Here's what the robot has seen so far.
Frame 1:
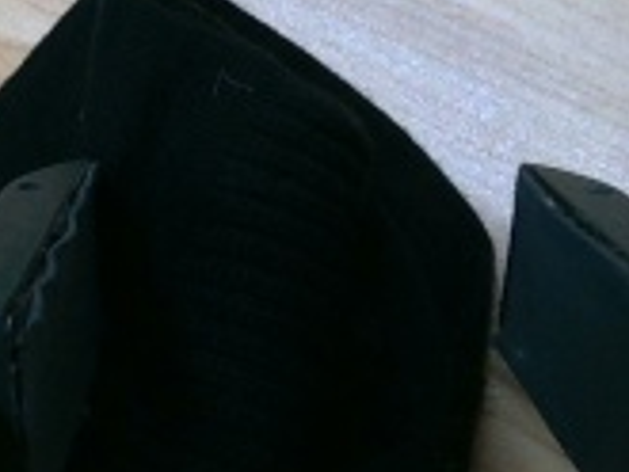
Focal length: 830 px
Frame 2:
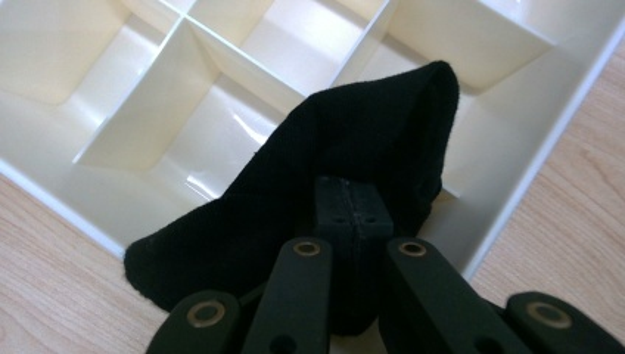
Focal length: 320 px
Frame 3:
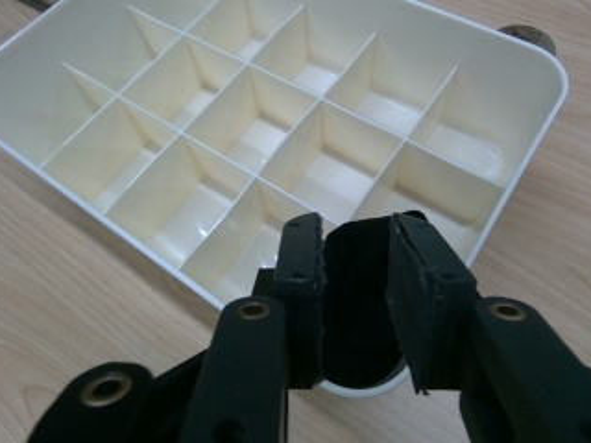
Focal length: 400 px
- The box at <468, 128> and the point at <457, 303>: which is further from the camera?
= box at <468, 128>
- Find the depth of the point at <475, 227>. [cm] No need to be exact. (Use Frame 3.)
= 24
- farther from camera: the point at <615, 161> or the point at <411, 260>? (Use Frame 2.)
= point at <615, 161>
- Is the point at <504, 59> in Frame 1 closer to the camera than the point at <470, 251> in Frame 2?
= No.
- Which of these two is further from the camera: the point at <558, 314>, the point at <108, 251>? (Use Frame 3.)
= point at <108, 251>
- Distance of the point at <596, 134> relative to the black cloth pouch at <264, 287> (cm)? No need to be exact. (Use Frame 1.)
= 7
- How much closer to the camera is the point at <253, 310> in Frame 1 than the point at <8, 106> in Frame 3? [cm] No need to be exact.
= 18
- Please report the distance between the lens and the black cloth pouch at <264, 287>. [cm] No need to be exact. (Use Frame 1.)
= 9
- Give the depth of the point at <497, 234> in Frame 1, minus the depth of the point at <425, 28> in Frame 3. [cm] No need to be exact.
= -11
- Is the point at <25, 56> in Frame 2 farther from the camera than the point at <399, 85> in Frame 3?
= No.
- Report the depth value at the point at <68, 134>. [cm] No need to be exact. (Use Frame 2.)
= 14
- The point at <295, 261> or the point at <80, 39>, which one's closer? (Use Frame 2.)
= point at <295, 261>
